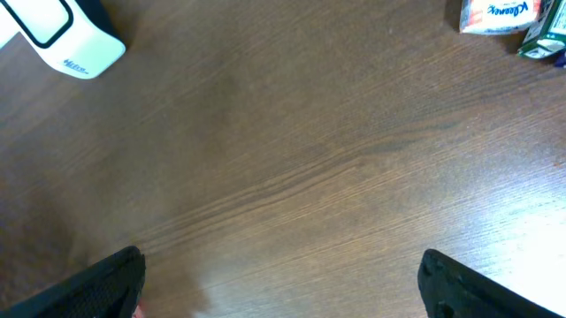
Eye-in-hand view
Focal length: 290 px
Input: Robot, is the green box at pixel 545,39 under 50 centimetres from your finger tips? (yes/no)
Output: Yes.
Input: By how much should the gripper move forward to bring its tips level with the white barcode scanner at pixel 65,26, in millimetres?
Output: 306 millimetres.
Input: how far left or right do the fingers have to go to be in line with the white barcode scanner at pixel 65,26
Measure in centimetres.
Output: 26.2 centimetres to the left.
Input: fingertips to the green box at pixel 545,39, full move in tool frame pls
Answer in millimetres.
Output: 213 millimetres to the right, 63 millimetres up, 180 millimetres forward.
